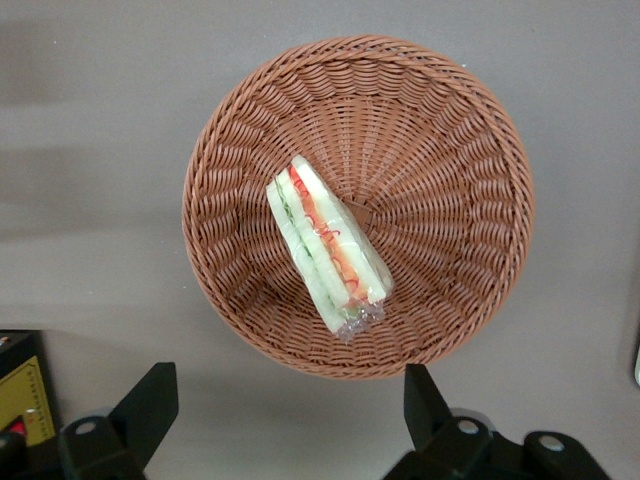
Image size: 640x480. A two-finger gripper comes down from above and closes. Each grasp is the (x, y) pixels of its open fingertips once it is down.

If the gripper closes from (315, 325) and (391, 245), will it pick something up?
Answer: Yes

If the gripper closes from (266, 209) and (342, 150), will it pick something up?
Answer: No

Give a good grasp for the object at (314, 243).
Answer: [[279, 270], [357, 204]]

